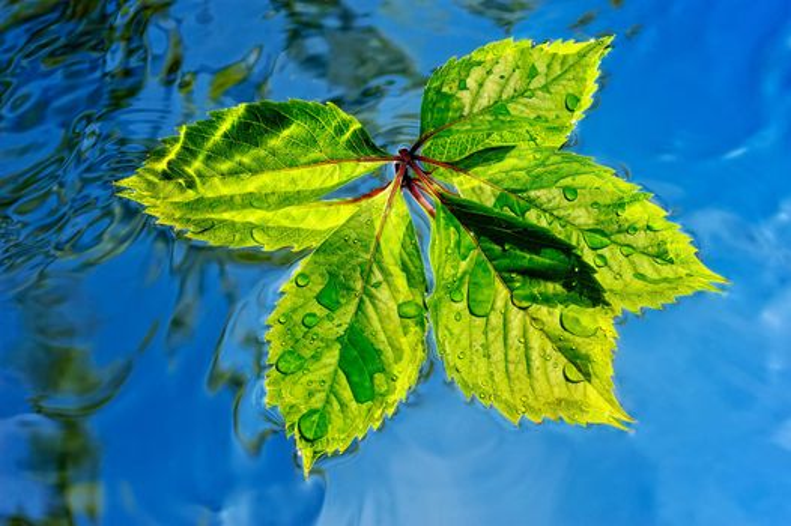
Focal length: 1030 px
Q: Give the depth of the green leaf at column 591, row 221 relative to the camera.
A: Around 23.1 cm
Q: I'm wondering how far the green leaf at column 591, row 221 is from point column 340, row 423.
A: Around 7.2 cm
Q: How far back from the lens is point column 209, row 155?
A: Around 23.5 cm
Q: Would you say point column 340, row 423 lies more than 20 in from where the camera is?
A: No
